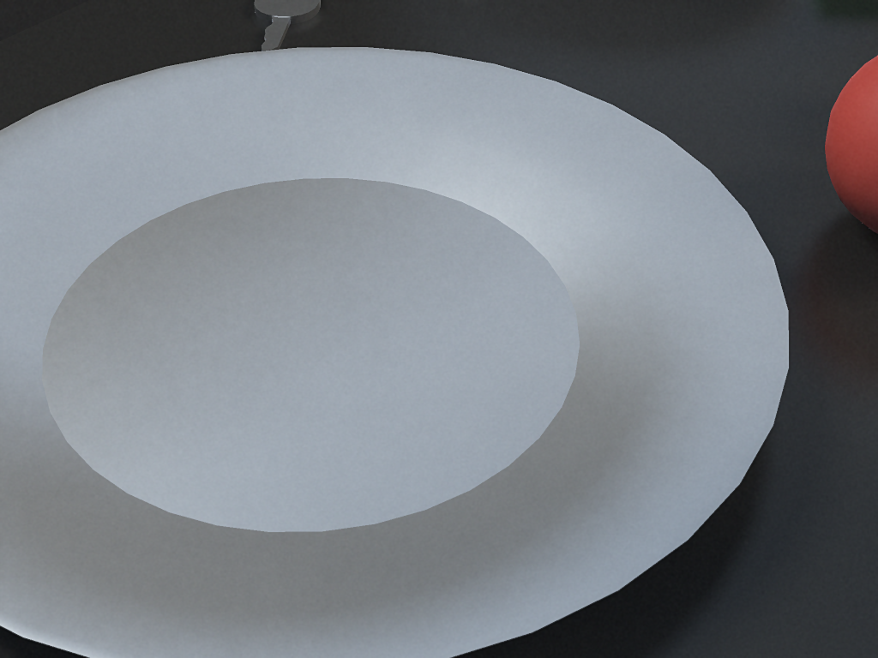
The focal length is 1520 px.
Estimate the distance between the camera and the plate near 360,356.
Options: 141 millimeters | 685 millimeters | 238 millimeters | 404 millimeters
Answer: 404 millimeters
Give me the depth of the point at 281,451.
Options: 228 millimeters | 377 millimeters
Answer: 377 millimeters
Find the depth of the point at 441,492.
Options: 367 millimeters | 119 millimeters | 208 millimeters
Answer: 367 millimeters
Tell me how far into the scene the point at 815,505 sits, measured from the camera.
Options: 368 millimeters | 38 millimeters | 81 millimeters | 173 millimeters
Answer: 368 millimeters
